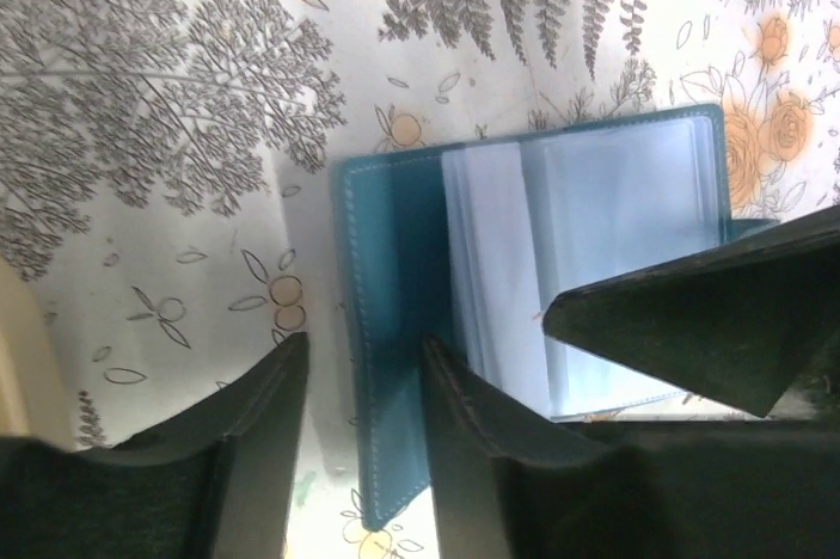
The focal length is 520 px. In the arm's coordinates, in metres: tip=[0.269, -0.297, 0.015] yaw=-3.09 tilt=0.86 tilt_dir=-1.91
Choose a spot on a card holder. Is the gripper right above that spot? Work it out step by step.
Card holder: pixel (392, 209)
Where the gripper would land: (364, 342)
Error right in the image ≈ 0.006 m
Error up in the image ≈ 0.039 m
Image right, in the arm's axes = (cos(yaw), sin(yaw)) = (cos(-3.09), sin(-3.09)) = (-0.999, -0.052)
Image up, in the arm's axes = (-sin(yaw), cos(yaw)) = (0.052, -0.999)
Move = error right × image right + error up × image up = 0.006 × (-0.999, -0.052) + 0.039 × (0.052, -0.999) = (-0.004, -0.039) m
New position = tip + move = (0.269, -0.297) + (-0.004, -0.039) = (0.265, -0.336) m
Length of the move = √((-0.004)² + (-0.039)²) = 0.039 m
Lined up (within 0.02 m)? 0.039 ≥ 0.02, so no
